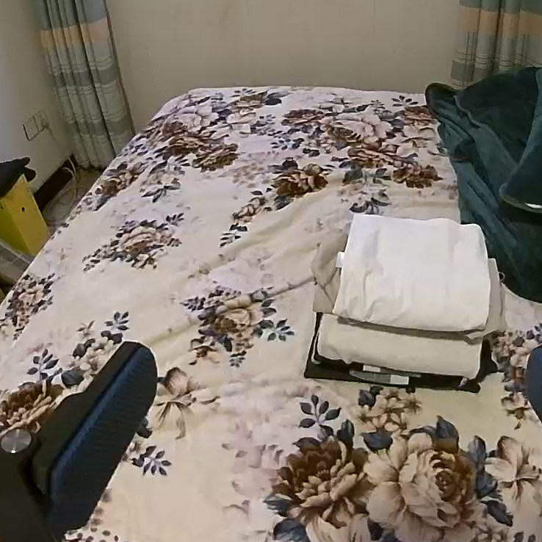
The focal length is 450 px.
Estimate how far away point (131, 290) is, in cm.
89.9
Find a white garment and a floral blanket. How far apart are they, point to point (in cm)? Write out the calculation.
White garment: at (414, 275), depth ~ 69.6 cm
Floral blanket: at (275, 514), depth ~ 55.8 cm
Gap in the image plane ~ 40.9 cm
Depth gap = 69.6 - 55.8 = 13.8 cm
Distance = sqrt(gap in the image plane**2 + depth gap**2) = sqrt(40.9**2 + 13.8**2) = 43.2 cm
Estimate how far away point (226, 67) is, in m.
1.872
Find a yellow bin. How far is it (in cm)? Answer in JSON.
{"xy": [14, 219], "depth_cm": 150.4}
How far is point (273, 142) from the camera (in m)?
1.388
